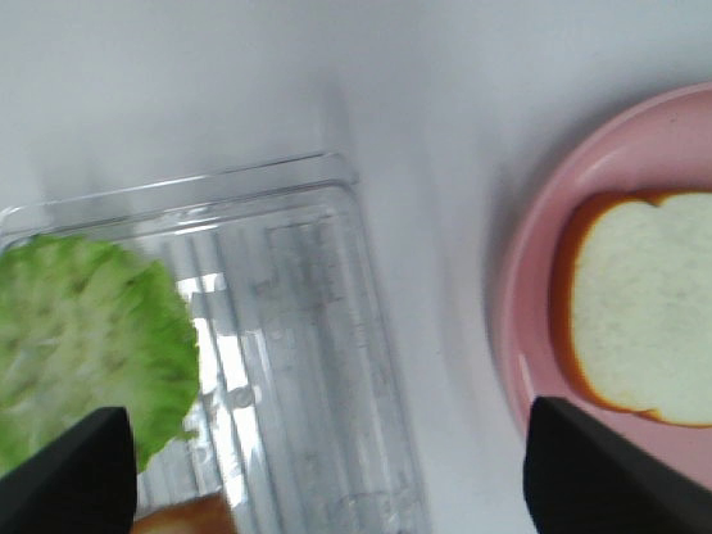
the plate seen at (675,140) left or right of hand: right
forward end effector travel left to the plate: 0.178 m
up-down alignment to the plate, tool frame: up: 0.031 m
